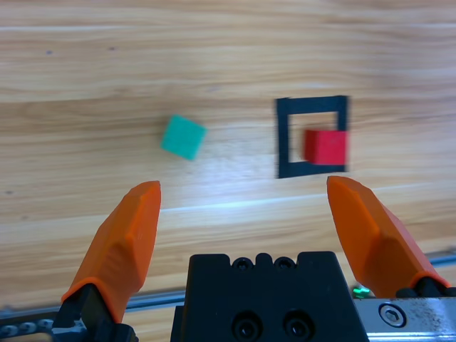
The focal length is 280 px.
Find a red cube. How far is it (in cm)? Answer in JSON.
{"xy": [325, 146], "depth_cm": 33.1}
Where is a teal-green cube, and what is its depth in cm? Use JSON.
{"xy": [184, 135], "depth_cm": 30.4}
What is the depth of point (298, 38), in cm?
34.2
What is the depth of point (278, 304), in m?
0.064
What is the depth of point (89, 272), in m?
0.083
